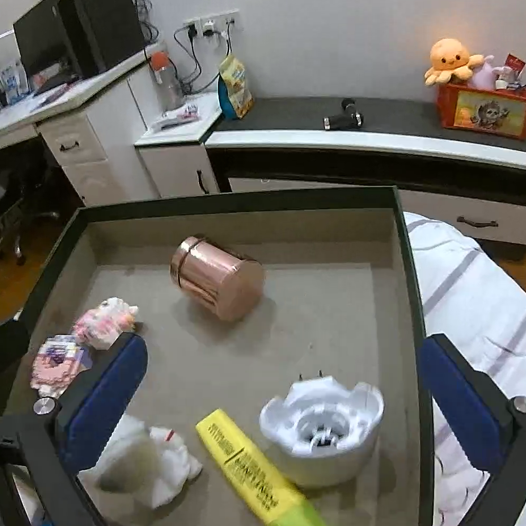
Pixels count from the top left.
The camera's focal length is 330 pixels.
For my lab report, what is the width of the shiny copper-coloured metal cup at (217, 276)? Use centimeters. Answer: 4.2cm
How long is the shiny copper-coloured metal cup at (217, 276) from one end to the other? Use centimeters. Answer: 7.0cm
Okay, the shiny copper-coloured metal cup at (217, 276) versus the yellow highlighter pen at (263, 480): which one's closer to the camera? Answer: The yellow highlighter pen
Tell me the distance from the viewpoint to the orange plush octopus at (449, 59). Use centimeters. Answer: 79.3cm
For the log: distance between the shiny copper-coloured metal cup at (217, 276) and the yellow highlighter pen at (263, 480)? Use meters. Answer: 0.128m
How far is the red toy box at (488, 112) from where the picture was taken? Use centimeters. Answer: 83.1cm
